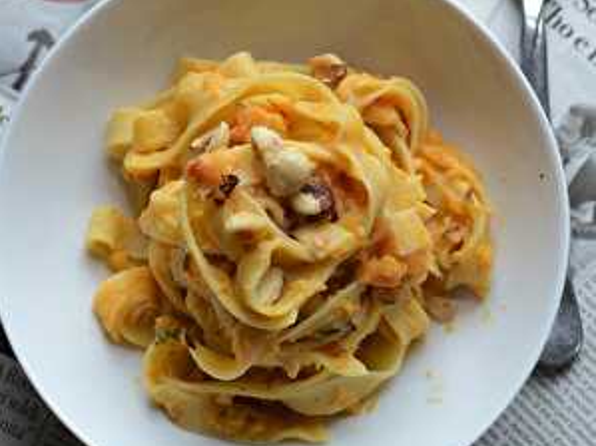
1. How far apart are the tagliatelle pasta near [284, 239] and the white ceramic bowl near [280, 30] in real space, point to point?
8.9 cm
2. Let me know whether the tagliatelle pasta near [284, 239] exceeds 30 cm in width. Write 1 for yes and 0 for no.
0
